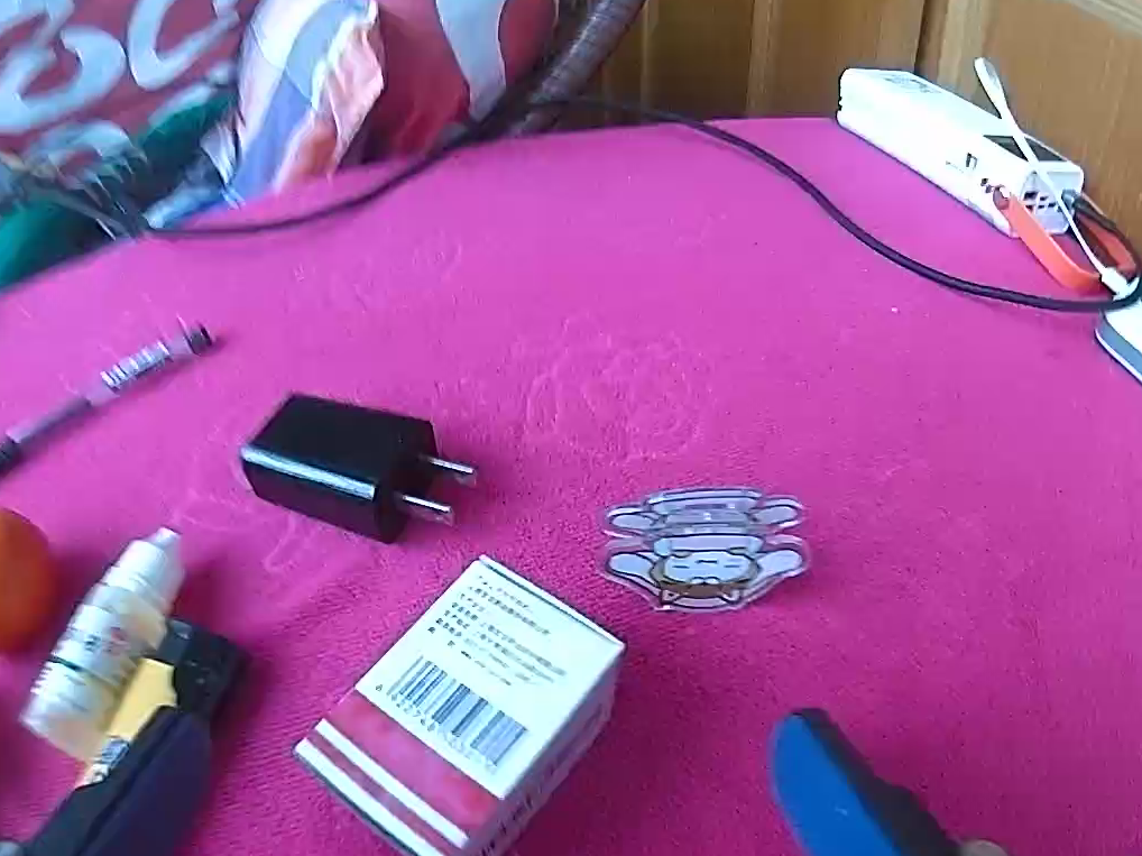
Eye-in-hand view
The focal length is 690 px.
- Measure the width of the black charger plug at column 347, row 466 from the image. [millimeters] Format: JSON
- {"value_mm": 31}
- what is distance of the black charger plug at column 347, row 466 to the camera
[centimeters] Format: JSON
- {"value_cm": 16}
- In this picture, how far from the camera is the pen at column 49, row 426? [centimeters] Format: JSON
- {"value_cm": 21}
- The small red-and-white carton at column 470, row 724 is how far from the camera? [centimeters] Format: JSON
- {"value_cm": 11}
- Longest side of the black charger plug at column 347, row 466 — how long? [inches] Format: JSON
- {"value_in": 2}
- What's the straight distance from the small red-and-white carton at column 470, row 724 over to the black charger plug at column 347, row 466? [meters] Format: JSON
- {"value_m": 0.08}
